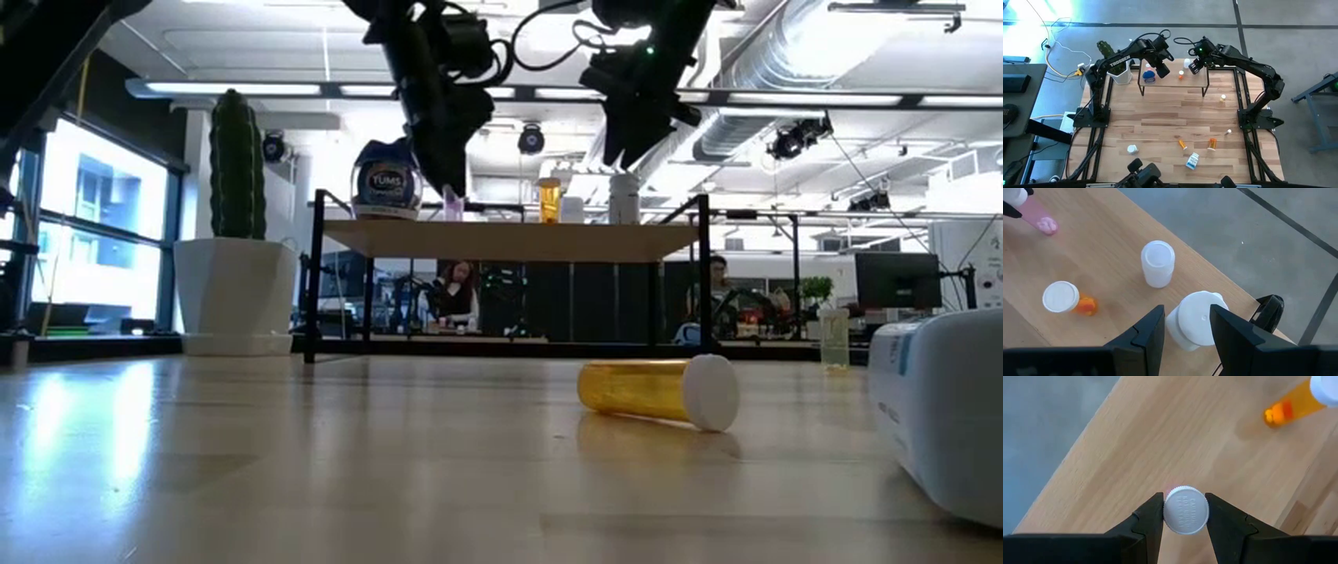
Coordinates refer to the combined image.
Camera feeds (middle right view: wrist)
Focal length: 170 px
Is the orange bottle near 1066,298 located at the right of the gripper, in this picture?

no

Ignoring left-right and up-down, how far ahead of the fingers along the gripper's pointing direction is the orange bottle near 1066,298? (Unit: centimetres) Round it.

3 centimetres forward.

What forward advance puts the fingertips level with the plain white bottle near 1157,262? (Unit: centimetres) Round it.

About 6 centimetres along the axis.

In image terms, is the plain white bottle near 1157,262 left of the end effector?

yes

